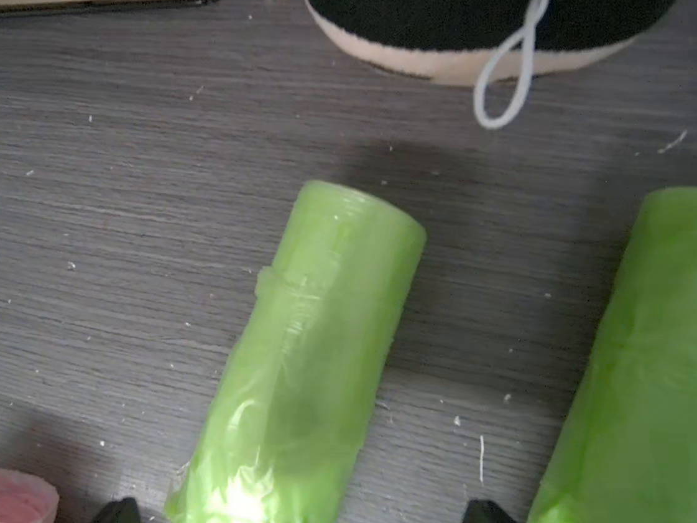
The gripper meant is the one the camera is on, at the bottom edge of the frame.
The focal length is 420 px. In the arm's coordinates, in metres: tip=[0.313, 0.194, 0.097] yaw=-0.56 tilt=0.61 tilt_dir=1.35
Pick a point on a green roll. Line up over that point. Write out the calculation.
Green roll: at (253, 508)
Spot straight below the gripper: (341, 462)
Error right in the image ~ -0.027 m
Error up in the image ~ -0.012 m
Image right, in the arm's axes = (cos(yaw), sin(yaw)) = (cos(-0.56), sin(-0.56)) = (0.847, -0.531)
Image up, in the arm's axes = (-sin(yaw), cos(yaw)) = (0.531, 0.847)
Move = error right * image right + error up * image up = -0.027 * (0.847, -0.531) + (-0.012) * (0.531, 0.847) = (-0.029, 0.004) m
New position = tip + move = (0.313, 0.194) + (-0.029, 0.004) = (0.284, 0.198) m
Distance to move = sqrt((-0.029)**2 + 0.004**2) = 0.029 m
Lined up already (within 0.02 m)? 0.029 >= 0.02, so no
